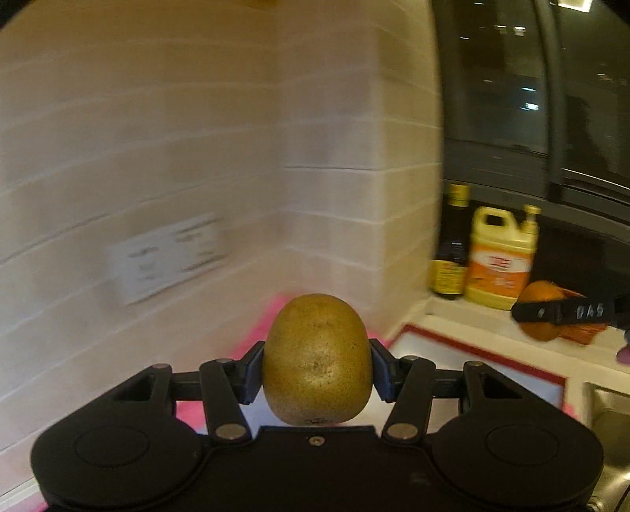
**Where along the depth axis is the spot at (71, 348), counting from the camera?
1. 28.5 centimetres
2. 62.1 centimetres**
1

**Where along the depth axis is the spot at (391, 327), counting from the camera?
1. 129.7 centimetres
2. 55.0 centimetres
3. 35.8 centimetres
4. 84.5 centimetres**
2

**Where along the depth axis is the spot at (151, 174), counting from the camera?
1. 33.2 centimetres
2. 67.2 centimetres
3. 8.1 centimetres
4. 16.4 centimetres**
1

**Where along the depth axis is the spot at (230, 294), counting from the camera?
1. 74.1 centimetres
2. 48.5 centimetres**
2

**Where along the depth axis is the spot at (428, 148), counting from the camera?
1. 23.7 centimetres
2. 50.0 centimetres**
2

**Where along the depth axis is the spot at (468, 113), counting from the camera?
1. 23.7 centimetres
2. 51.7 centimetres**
2

